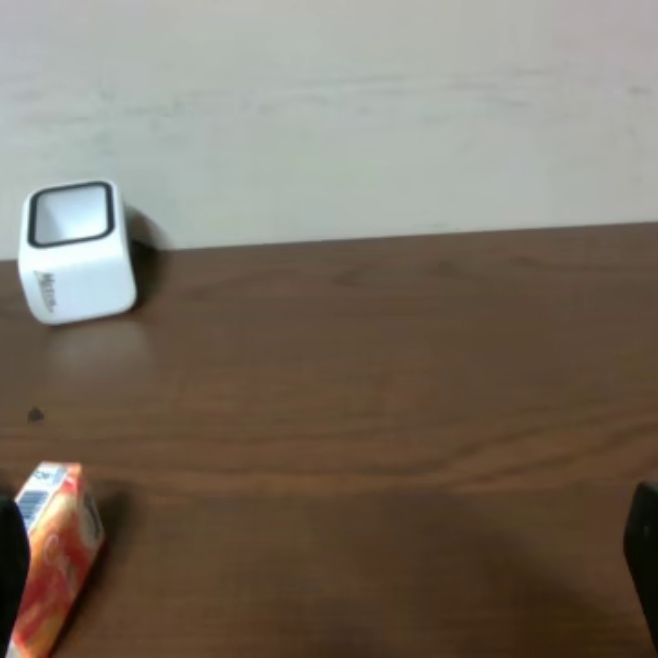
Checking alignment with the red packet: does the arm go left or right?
left

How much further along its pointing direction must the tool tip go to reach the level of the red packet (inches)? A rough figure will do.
about 5 in

